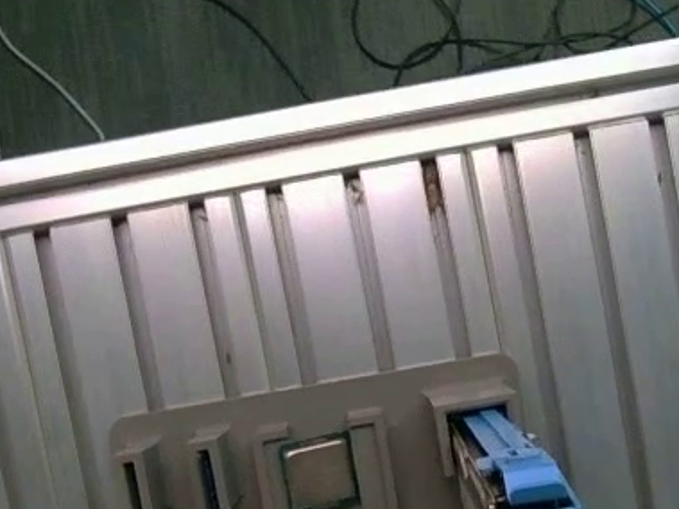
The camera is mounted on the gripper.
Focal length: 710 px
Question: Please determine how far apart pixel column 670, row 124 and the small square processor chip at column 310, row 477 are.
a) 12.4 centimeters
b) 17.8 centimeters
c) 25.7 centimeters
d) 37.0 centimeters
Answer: c

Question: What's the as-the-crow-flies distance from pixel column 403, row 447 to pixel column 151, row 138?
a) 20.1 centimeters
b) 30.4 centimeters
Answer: a

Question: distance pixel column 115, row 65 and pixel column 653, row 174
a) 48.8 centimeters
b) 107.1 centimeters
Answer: b

